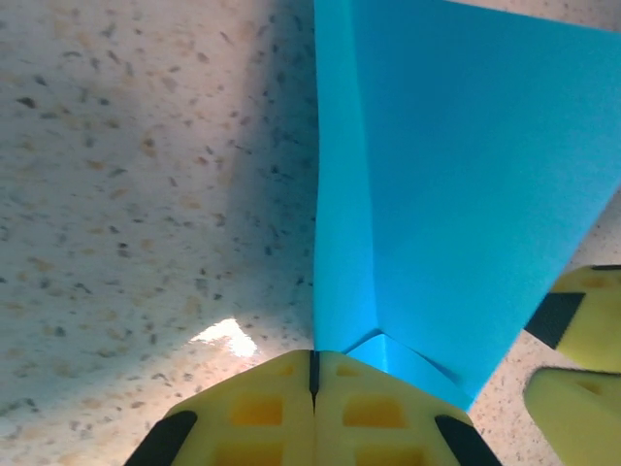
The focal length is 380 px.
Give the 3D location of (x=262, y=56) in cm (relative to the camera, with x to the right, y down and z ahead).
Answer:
(-1.2, -4.5, 9.7)

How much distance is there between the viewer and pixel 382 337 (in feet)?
0.428

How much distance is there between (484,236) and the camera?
10.0cm

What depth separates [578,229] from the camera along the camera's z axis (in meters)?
0.090

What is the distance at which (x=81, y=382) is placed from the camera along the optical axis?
0.092 metres

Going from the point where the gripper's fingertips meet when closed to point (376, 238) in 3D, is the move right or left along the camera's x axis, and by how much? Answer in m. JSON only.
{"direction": "right", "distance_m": 0.019}

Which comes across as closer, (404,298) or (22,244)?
(22,244)

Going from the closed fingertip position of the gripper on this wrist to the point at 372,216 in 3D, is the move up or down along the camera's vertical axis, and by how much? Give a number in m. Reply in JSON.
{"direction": "up", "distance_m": 0.039}

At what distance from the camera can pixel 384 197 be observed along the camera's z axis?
11.0cm

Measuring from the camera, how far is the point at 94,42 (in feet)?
0.256

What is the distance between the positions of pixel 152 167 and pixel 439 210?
75 mm

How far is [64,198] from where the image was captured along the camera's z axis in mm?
81

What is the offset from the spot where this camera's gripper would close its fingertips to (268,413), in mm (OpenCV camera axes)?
(-9, 0, -23)

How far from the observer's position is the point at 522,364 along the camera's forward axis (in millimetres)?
214

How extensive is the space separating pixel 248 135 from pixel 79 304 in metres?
0.058

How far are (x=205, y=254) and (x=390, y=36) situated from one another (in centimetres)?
7.3

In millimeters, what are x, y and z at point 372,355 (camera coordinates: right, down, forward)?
(21, 42, 130)

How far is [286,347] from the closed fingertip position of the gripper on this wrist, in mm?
31

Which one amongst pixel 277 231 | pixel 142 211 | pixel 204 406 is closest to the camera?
pixel 204 406

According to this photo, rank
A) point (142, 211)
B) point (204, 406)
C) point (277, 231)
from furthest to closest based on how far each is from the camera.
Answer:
point (277, 231) → point (142, 211) → point (204, 406)

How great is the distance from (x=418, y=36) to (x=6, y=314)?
11.2cm

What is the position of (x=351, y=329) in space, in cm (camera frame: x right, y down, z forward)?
(1.3, 3.1, 12.1)

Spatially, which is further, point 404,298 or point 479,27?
point 404,298

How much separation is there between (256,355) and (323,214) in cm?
4.9

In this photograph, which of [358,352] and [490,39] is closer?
[490,39]

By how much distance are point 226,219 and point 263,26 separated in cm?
5.1

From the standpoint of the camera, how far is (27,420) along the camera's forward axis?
0.088 metres
